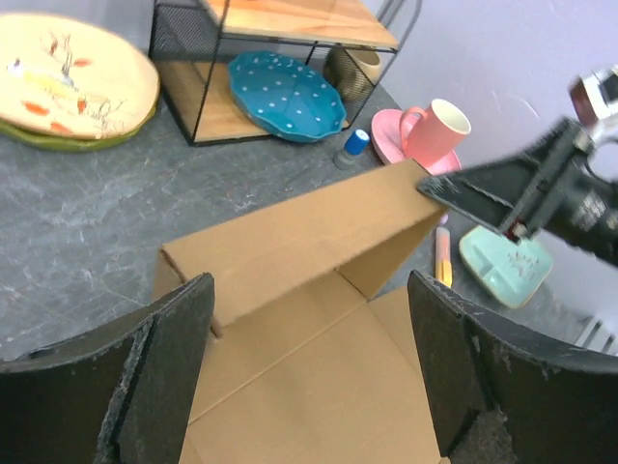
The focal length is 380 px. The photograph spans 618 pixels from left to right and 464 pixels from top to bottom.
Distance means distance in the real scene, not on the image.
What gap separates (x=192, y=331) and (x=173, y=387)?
2.0 centimetres

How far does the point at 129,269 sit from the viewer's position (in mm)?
371

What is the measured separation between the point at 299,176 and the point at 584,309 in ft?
1.912

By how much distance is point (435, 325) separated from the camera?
0.114 meters

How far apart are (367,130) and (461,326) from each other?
646 mm

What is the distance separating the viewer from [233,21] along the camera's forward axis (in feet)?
1.287

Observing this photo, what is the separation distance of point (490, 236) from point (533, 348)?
632mm

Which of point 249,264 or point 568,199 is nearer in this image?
point 249,264

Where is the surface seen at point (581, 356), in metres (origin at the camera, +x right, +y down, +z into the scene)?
(0.049, 0.022, 0.069)

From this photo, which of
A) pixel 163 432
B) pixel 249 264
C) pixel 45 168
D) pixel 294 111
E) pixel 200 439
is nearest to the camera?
pixel 163 432

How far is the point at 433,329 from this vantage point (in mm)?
117

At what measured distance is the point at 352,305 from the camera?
18.27 inches

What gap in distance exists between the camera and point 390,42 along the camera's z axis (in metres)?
0.543

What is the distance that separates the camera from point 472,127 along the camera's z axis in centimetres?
74.5

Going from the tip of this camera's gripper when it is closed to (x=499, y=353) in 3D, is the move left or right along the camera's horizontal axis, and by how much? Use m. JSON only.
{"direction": "right", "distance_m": 0.039}

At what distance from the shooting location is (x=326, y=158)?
0.604 m

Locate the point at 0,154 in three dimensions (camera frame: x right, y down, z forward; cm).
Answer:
(-31.7, -8.0, 37.8)

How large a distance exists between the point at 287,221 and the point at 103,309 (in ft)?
0.688

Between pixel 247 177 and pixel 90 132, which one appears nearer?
pixel 90 132

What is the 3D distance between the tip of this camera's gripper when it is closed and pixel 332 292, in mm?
318

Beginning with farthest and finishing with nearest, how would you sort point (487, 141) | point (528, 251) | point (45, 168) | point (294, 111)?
point (487, 141) > point (528, 251) > point (294, 111) > point (45, 168)

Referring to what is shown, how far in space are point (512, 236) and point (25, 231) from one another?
1.424 feet

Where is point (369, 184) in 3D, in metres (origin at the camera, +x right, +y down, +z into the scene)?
(0.046, -0.041, 0.314)

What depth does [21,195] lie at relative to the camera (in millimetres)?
365

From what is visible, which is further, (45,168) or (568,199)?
(45,168)

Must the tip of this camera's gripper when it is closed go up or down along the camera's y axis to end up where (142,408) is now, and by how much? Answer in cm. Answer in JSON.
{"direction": "down", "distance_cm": 2.2}

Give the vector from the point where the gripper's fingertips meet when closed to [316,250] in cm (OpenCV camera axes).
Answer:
(0.3, -0.7, 9.7)
